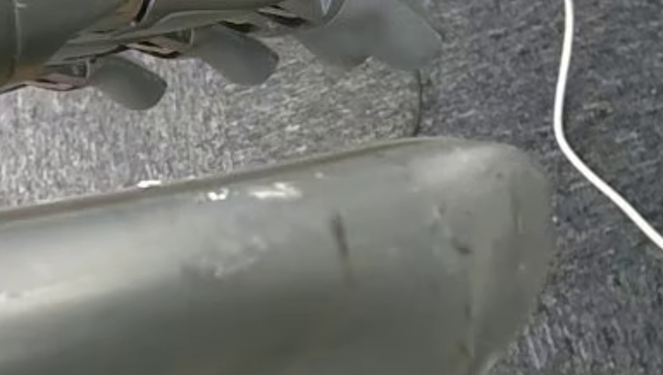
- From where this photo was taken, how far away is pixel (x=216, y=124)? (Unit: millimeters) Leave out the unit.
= 819
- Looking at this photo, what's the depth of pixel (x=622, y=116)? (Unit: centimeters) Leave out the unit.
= 75.2
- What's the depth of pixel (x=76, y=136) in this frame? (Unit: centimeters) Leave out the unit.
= 83.8
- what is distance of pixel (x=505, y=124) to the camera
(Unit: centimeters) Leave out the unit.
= 76.7
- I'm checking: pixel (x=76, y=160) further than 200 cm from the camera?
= No
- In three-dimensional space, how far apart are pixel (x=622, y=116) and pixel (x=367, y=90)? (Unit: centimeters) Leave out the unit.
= 24.9
